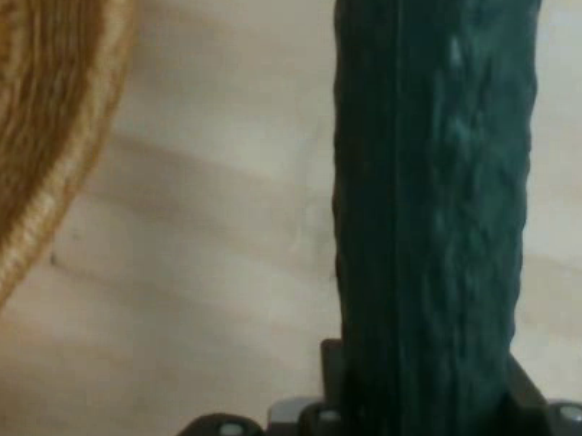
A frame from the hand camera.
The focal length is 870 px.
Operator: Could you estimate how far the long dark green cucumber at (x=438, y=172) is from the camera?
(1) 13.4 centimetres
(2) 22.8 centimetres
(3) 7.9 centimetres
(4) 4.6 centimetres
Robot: 1
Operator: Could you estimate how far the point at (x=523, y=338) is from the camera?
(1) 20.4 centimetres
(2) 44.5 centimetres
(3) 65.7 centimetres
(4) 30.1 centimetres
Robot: 4
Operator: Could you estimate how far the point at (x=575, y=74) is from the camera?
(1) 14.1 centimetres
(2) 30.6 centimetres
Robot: 2
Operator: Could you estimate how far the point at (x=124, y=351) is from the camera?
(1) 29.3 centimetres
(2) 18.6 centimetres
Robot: 1
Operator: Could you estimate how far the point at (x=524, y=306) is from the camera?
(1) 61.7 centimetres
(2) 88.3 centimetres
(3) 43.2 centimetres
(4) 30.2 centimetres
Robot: 4
